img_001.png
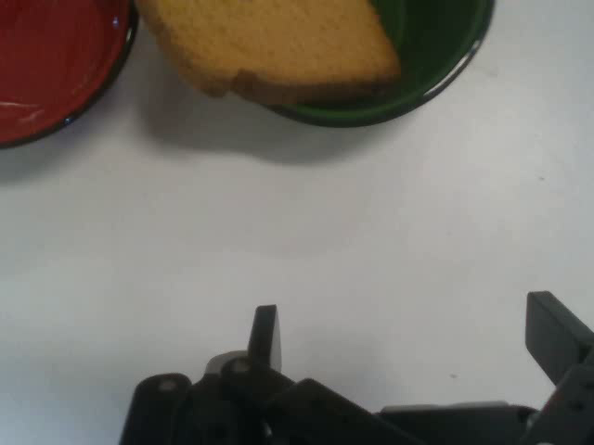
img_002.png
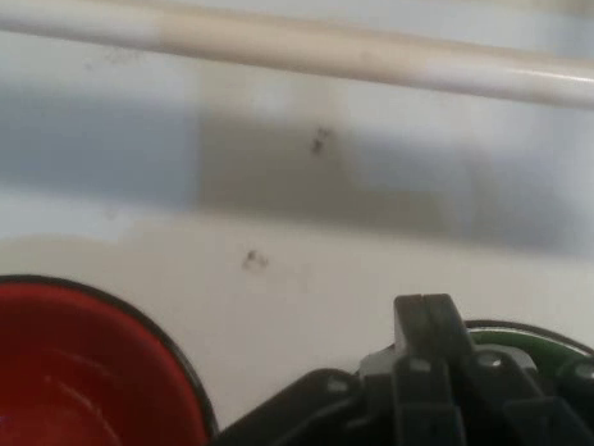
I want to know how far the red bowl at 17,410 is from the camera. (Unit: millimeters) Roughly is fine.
315
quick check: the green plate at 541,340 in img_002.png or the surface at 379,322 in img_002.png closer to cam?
green plate at 541,340 in img_002.png
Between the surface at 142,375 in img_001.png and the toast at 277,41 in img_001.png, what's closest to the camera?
toast at 277,41 in img_001.png
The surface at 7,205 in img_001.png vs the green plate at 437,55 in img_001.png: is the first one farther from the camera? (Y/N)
Y.
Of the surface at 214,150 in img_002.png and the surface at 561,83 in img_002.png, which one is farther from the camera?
surface at 214,150 in img_002.png
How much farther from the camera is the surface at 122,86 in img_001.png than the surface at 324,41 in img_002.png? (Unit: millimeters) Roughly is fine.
74
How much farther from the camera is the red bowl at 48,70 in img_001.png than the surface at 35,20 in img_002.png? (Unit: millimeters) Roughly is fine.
70
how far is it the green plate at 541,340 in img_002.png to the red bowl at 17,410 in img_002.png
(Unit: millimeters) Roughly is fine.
210
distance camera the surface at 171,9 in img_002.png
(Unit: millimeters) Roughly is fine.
264
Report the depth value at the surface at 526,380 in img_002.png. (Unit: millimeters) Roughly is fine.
129
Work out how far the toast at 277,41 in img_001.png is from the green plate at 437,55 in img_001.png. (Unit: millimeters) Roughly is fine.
87
